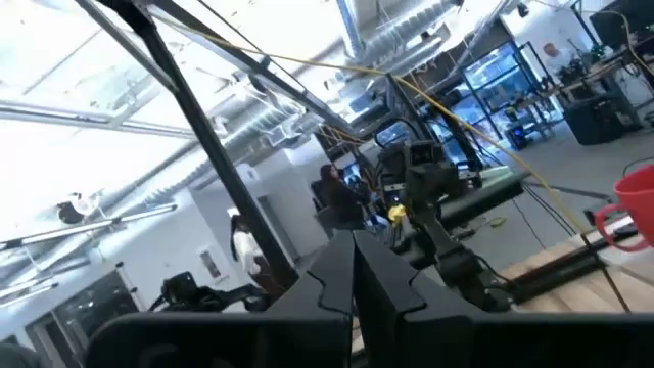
depth at the surface at [74, 143]: 12 ft.
the surface at [148, 118] camera distance: 13 ft.
farther from viewpoint the surface at [86, 230] vs the surface at [83, 102]: The surface at [86, 230].
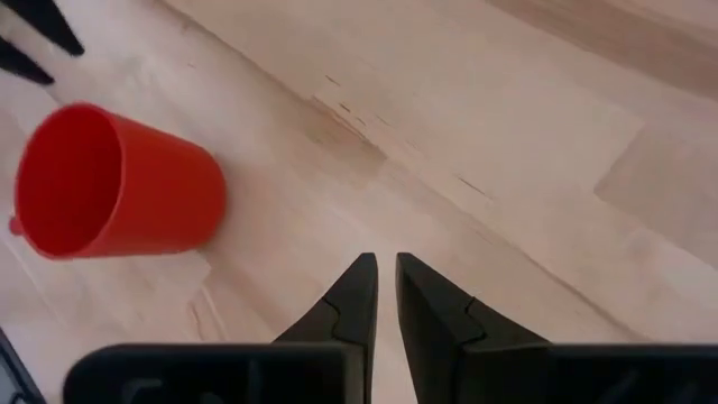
farther from viewpoint the surface at [498, 62] vs the surface at [463, 382]: The surface at [498, 62].
